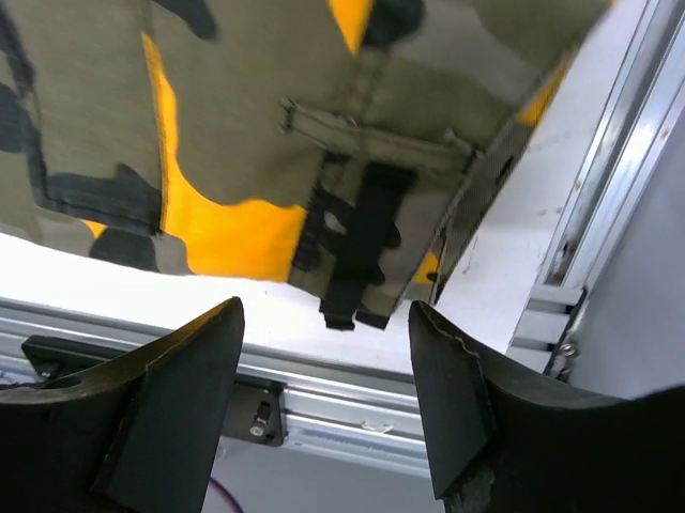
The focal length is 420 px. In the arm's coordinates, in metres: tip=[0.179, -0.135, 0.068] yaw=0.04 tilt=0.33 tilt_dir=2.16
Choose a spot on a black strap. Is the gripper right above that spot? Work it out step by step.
Black strap: at (360, 251)
Spot straight below the gripper: (337, 273)
Error right in the image ≈ 0.008 m
Error up in the image ≈ 0.010 m
Image right, in the arm's axes = (cos(yaw), sin(yaw)) = (cos(0.04), sin(0.04)) = (0.999, 0.040)
Image up, in the arm's axes = (-sin(yaw), cos(yaw)) = (-0.040, 0.999)
Move = error right × image right + error up × image up = 0.008 × (0.999, 0.040) + 0.010 × (-0.040, 0.999) = (0.008, 0.010) m
Target = tip + move = (0.179, -0.135) + (0.008, 0.010) = (0.187, -0.125) m
Length of the move = √(0.008² + 0.010²) = 0.013 m
Lined up (within 0.02 m)? 0.013 < 0.02, so yes
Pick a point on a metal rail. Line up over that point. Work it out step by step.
Metal rail: at (599, 191)
Spot straight below the gripper: (337, 273)
Error right in the image ≈ 0.110 m
Error up in the image ≈ 0.018 m
Image right, in the arm's axes = (cos(yaw), sin(yaw)) = (cos(0.04), sin(0.04)) = (0.999, 0.040)
Image up, in the arm's axes = (-sin(yaw), cos(yaw)) = (-0.040, 0.999)
Move = error right × image right + error up × image up = 0.110 × (0.999, 0.040) + 0.018 × (-0.040, 0.999) = (0.109, 0.022) m
Target = tip + move = (0.179, -0.135) + (0.109, 0.022) = (0.288, -0.113) m
Length of the move = √(0.109² + 0.022²) = 0.111 m
Already lined up (within 0.02 m)? 0.111 ≥ 0.02, so no
